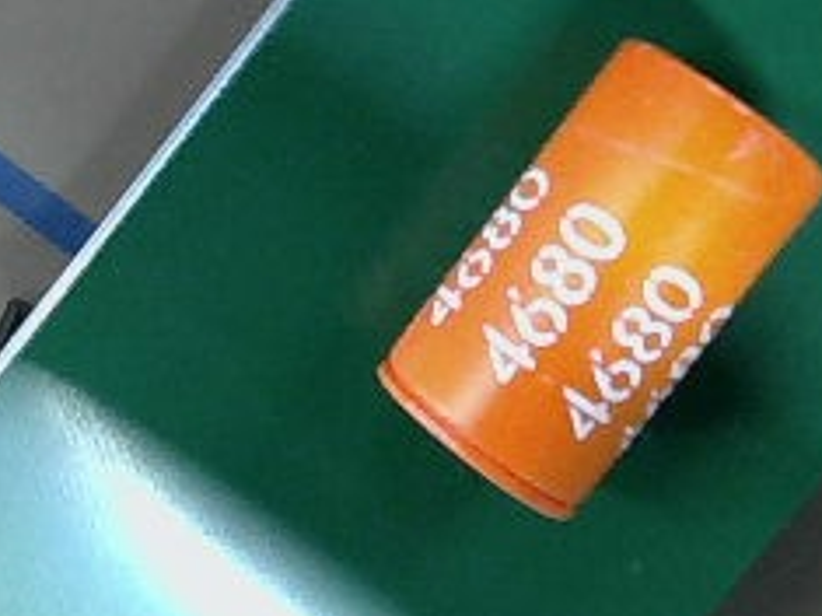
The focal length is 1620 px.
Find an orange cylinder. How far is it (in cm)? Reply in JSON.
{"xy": [659, 197], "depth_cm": 29.4}
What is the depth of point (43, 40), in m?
0.38
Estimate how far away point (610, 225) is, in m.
0.30
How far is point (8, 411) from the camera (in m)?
0.32
